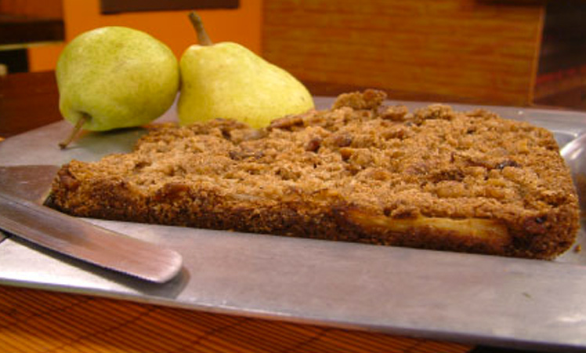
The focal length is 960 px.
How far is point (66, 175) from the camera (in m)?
0.422
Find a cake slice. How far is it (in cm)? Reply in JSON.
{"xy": [345, 180], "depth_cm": 41.9}
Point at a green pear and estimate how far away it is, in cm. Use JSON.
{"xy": [234, 85], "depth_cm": 55.9}
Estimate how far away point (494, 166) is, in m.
0.426
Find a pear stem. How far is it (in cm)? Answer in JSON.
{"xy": [74, 131], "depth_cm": 53.0}
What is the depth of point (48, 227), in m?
0.389
